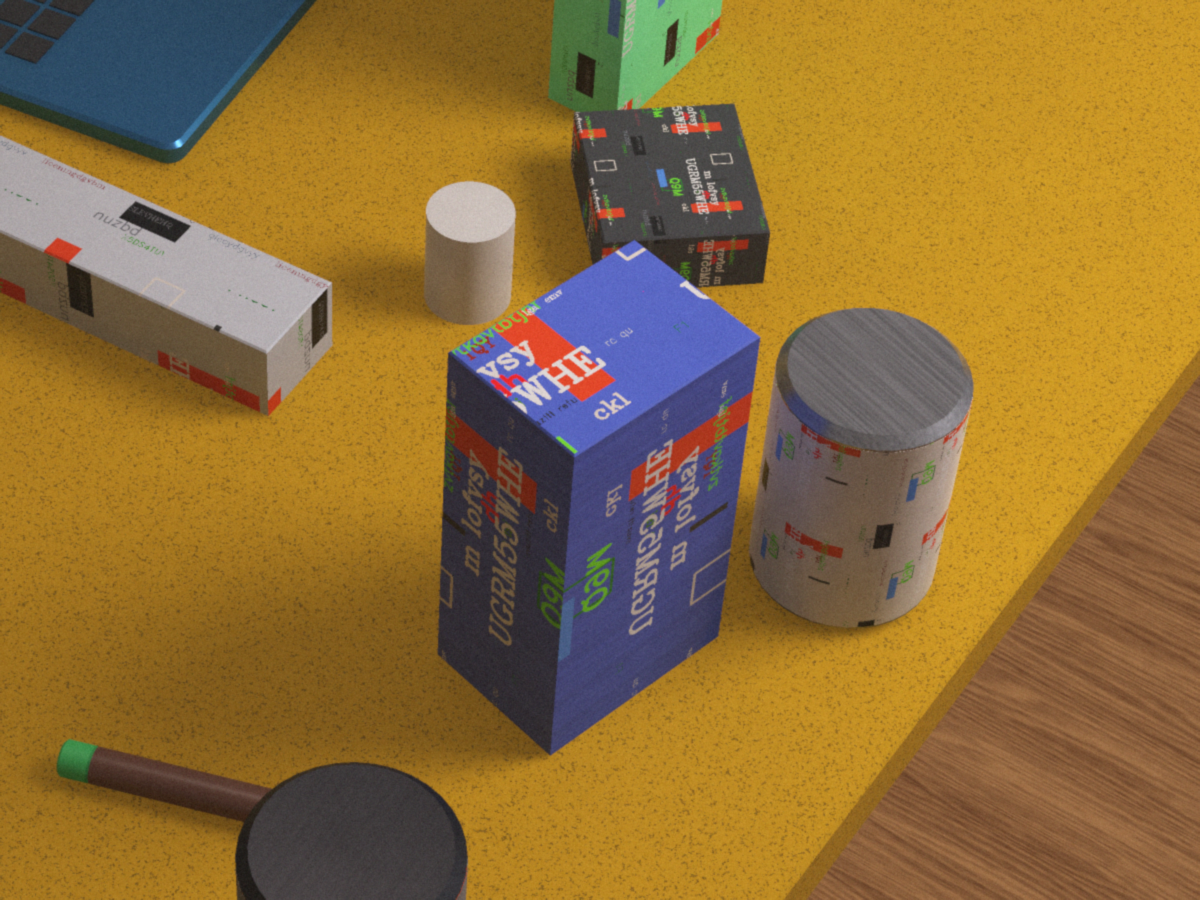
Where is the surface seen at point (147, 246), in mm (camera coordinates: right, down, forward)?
(-186, -84, 1247)

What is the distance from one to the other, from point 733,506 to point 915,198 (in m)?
0.288

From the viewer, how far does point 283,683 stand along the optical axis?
114.4 cm

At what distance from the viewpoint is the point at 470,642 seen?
3.713 feet

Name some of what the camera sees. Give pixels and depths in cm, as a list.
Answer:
- box (591, 492): 103.0 cm

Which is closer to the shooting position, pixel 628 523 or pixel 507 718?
pixel 628 523

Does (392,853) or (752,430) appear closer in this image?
(392,853)

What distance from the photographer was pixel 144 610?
116.4 cm

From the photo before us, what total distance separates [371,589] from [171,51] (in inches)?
12.66

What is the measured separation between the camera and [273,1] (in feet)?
4.593

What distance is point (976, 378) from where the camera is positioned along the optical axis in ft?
4.192

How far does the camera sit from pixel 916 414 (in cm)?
110.8

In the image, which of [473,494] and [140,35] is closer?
[473,494]

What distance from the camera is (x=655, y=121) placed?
1.329 metres

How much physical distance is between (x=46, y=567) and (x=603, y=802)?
0.240 meters

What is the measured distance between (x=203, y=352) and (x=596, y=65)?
0.239m

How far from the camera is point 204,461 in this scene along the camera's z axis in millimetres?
1219

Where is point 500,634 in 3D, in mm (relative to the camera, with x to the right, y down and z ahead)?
(-37, 68, 1110)
